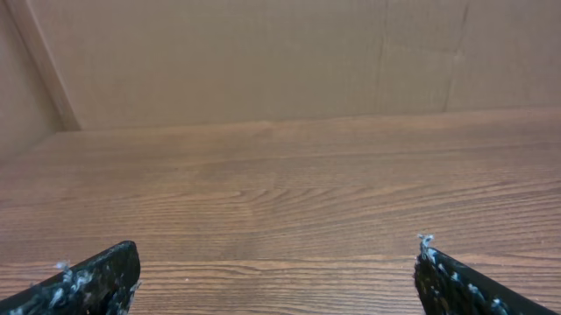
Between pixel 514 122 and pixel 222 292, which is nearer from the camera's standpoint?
pixel 222 292

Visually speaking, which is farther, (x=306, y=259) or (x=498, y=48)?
(x=498, y=48)

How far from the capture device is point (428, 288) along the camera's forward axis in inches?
3.50

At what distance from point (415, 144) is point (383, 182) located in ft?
0.43

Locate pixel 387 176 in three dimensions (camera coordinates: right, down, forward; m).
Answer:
(0.152, 0.027, 0.414)

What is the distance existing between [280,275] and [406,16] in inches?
19.68

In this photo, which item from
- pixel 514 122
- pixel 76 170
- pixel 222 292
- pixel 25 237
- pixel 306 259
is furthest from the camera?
pixel 514 122

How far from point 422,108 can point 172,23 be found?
1.753 ft

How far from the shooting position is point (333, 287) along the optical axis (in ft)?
0.88

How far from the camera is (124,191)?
429 millimetres

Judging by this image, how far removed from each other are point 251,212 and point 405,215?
19.0cm

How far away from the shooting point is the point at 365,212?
351 mm

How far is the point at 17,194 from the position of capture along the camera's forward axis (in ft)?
1.45

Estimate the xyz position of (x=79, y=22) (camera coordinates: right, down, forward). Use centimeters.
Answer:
(-39.3, -26.3, 54.5)

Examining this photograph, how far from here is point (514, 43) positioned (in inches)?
20.97

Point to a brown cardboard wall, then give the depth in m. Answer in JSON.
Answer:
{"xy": [262, 60], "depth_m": 0.568}

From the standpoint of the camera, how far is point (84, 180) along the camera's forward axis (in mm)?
463

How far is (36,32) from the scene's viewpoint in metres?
0.56
